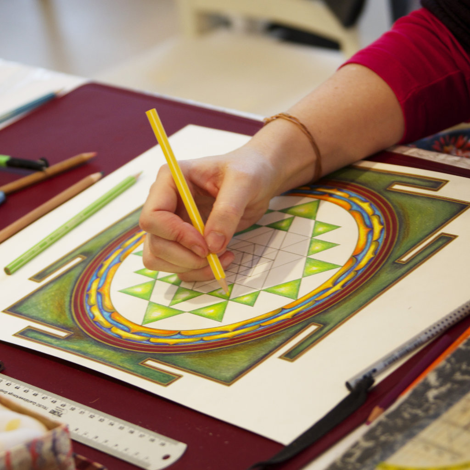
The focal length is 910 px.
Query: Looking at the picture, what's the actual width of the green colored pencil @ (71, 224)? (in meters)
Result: A gripper closing on the green colored pencil @ (71, 224) needs an opening of about 0.008 meters.
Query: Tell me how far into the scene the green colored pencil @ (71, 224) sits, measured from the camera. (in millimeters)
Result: From where the picture was taken, the green colored pencil @ (71, 224) is about 803 millimeters away.
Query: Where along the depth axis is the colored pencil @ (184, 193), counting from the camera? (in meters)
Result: The depth of the colored pencil @ (184, 193) is 0.700 meters.
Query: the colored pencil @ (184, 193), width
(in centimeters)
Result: A gripper closing on the colored pencil @ (184, 193) needs an opening of about 0.8 centimeters.
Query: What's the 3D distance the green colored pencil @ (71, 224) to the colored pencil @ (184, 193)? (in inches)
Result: The vector from the green colored pencil @ (71, 224) to the colored pencil @ (184, 193) has a length of 5.9 inches.
